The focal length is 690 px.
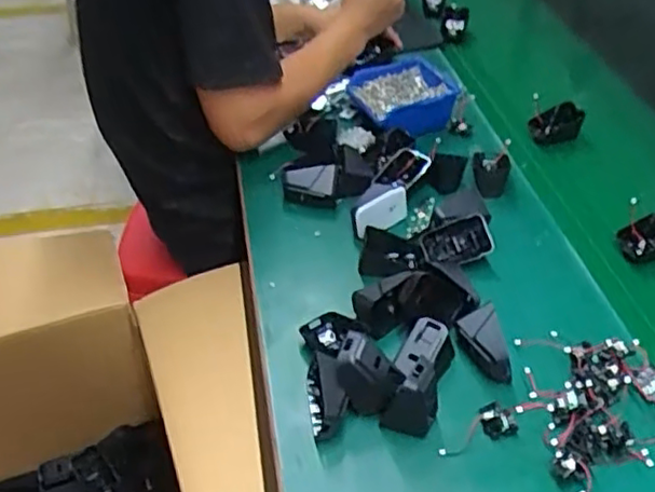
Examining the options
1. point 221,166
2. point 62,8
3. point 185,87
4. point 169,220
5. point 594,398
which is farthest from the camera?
point 62,8

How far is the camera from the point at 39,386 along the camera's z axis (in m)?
0.849

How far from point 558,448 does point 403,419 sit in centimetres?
12.8

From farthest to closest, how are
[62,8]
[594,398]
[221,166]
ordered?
1. [62,8]
2. [221,166]
3. [594,398]

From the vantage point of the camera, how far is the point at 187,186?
2.827 ft

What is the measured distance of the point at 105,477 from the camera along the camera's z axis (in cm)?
93.8

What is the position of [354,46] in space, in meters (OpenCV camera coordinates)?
(0.035, -0.260, 0.897)

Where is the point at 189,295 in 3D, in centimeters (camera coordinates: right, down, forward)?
(-16.6, 5.9, 82.8)

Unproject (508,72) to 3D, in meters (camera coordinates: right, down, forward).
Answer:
(0.457, -0.437, 1.726)

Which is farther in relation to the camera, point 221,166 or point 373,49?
point 373,49

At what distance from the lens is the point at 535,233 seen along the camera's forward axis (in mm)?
759

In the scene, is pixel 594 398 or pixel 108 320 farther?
pixel 108 320

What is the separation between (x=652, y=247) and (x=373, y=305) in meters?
0.327

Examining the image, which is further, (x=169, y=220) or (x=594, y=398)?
(x=169, y=220)

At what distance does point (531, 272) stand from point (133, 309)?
1.534ft

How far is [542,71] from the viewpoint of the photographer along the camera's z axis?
172.7 centimetres

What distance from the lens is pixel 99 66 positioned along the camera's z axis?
777 mm

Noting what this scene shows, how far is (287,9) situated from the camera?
3.275 ft

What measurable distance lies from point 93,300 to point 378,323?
14.90 inches

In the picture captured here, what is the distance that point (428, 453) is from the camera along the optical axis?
56.6 centimetres

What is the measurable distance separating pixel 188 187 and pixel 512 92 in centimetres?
113.5

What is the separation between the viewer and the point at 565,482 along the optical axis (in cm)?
53.4

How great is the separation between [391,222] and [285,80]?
21.3cm
